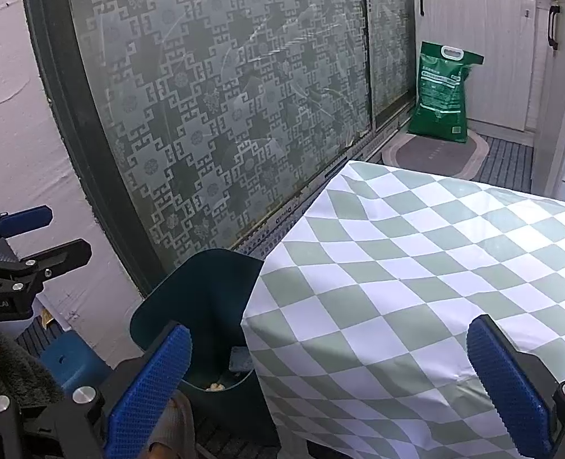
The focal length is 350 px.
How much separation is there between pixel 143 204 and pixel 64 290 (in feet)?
0.68

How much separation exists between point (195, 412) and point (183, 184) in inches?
18.01

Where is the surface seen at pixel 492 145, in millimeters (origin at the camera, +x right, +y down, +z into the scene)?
(893, -361, 1248)

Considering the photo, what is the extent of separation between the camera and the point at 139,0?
42.4 centimetres

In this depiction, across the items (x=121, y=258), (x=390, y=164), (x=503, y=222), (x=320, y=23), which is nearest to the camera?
(x=503, y=222)

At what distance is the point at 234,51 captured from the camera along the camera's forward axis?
2.025ft

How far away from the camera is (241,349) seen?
690 mm

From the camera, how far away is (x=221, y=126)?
0.66m

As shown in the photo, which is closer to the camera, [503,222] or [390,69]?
[503,222]

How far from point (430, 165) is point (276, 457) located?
3.570 ft

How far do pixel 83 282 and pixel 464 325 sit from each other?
0.51 m

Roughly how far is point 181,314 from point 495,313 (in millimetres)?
499

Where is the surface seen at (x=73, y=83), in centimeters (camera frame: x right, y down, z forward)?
(-30.6, -20.1, 39.4)

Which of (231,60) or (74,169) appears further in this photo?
(231,60)

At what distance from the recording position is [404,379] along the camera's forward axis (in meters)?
0.20

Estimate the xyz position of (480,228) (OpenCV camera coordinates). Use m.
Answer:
(0.175, 0.000, 0.271)

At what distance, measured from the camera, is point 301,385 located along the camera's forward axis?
255 millimetres

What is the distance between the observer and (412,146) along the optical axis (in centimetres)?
131.2

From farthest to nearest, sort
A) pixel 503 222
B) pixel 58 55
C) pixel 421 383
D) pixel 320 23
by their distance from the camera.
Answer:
1. pixel 320 23
2. pixel 58 55
3. pixel 503 222
4. pixel 421 383

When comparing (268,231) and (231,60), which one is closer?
(231,60)

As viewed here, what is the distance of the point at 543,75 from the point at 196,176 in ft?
4.42

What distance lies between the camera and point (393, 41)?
122.1cm

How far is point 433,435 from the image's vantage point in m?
0.19
